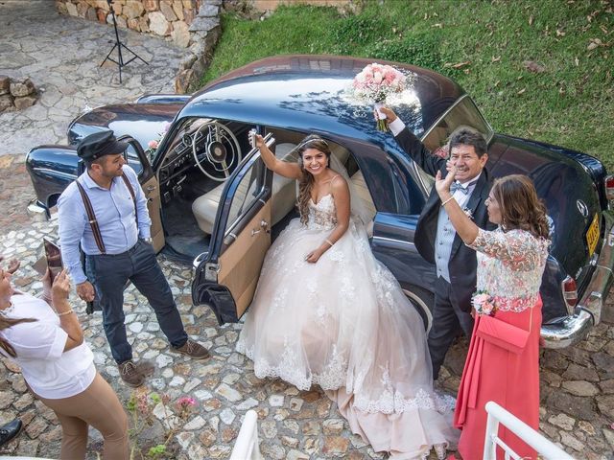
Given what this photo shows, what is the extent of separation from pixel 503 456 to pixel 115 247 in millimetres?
2673

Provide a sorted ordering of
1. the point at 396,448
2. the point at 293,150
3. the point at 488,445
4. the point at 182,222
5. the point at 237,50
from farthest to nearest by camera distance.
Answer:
the point at 237,50 → the point at 182,222 → the point at 293,150 → the point at 396,448 → the point at 488,445

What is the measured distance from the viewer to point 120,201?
12.7 feet

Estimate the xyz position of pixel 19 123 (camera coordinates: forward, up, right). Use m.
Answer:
(8.61, 1.51, -4.06)

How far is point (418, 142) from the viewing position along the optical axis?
400 centimetres

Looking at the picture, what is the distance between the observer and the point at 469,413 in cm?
349

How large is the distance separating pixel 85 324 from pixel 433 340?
2835 mm

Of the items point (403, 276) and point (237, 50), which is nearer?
point (403, 276)

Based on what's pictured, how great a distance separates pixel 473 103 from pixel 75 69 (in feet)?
24.2

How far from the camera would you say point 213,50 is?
9.41m

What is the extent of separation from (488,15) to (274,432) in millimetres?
6405

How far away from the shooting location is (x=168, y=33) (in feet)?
35.3

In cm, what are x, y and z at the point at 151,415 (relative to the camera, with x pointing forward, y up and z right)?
(411, -125, -105)

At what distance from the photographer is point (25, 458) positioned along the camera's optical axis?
254 cm

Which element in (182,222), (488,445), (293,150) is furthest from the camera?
(182,222)

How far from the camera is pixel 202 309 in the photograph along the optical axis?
513 centimetres

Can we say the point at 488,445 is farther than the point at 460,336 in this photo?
No

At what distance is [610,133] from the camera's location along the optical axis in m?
6.62

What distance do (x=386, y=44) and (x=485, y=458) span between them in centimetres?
635

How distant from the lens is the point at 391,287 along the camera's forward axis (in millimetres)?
4164

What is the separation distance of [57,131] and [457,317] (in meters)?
6.54

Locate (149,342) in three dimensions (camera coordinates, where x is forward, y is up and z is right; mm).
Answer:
(4793, -887, -1242)

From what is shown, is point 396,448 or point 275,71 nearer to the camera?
point 396,448
